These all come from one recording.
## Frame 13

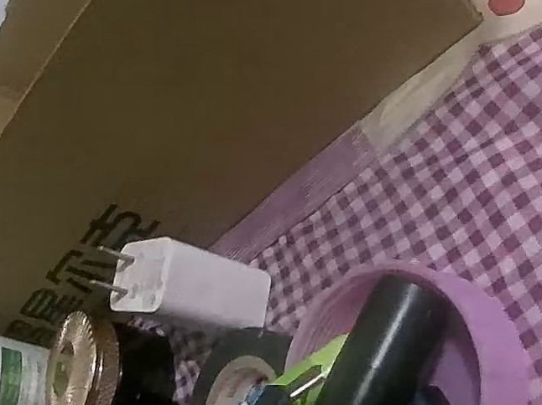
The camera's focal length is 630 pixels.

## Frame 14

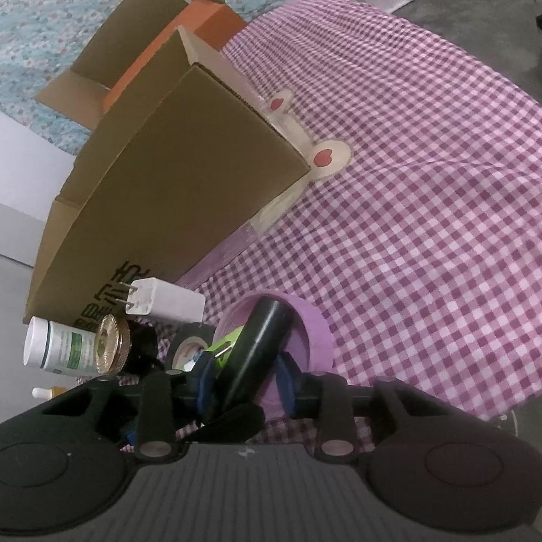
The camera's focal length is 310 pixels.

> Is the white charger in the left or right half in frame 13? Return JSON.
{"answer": "left"}
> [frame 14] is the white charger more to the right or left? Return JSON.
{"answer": "left"}
